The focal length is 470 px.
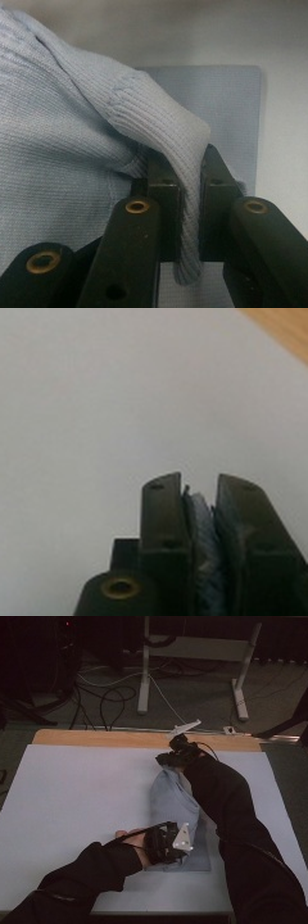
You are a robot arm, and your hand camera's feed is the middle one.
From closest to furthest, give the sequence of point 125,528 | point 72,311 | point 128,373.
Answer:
point 125,528 < point 128,373 < point 72,311

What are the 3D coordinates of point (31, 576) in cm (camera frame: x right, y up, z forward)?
(-5.0, -4.7, 18.9)

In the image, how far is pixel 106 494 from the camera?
0.685 feet

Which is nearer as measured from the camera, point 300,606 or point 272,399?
point 300,606

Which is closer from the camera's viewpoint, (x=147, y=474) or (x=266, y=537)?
(x=266, y=537)

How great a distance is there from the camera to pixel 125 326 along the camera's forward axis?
0.872 feet

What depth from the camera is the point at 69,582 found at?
7.38 inches

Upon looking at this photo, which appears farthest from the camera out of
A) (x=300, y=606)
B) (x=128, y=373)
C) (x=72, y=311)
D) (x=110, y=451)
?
(x=72, y=311)

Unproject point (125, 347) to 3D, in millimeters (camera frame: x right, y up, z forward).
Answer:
(-15, 61, 257)

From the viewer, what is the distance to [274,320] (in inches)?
11.48

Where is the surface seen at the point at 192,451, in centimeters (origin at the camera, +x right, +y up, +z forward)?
(1.8, 0.5, 21.9)

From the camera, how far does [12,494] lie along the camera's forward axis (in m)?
0.211

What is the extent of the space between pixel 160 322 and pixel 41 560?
14.9 centimetres

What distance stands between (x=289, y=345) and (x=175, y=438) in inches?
4.18

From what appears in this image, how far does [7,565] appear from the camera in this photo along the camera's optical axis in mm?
193

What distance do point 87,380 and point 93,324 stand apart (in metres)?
0.041

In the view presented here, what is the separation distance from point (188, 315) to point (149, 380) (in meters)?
0.051

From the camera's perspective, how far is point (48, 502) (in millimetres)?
208

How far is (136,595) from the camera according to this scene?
0.230 ft

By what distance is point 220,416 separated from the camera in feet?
0.753

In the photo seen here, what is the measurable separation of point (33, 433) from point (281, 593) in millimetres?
175

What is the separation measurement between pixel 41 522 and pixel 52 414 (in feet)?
0.194

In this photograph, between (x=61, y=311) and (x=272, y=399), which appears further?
(x=61, y=311)
